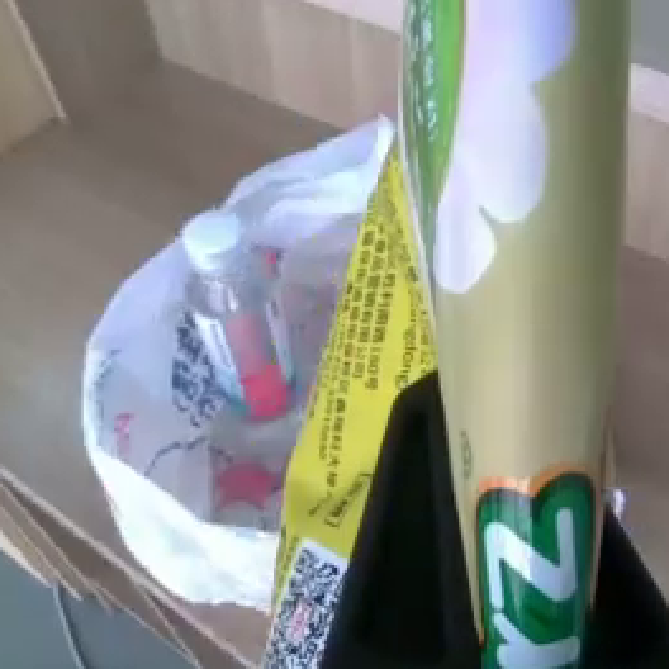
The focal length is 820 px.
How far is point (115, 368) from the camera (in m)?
0.502
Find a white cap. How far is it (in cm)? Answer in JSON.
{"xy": [209, 236], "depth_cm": 48.5}
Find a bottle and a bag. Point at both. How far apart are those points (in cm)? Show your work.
Bottle: at (242, 330), depth ≈ 53.0 cm
Bag: at (148, 388), depth ≈ 52.4 cm
Difference across the image ≈ 7.0 cm
Depth difference = 53.0 − 52.4 = 0.6 cm
Straight-line distance = √(difference across the image² + depth difference²) = √(7.0² + 0.6²) = 7.0 cm
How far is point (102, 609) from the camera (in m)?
1.297
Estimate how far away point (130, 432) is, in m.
0.513
